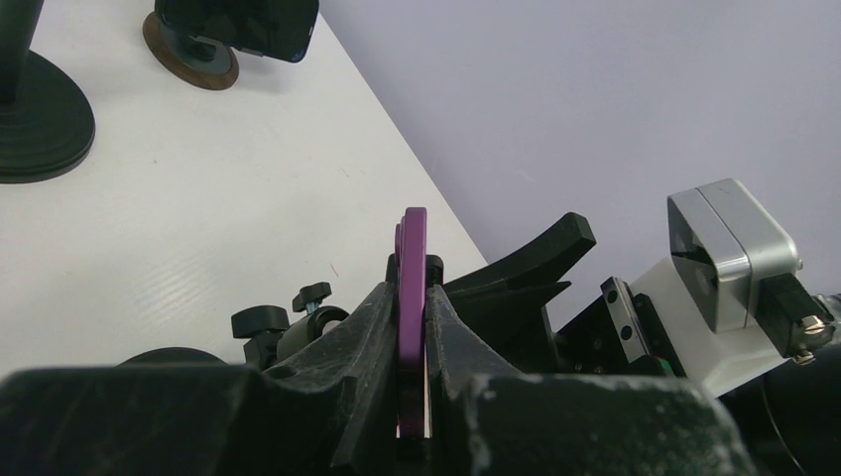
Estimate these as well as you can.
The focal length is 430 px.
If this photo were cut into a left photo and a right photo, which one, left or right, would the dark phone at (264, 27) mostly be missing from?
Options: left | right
right
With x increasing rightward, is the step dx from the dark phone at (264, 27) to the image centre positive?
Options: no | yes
yes
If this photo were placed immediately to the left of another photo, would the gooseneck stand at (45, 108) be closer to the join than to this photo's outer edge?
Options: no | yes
no
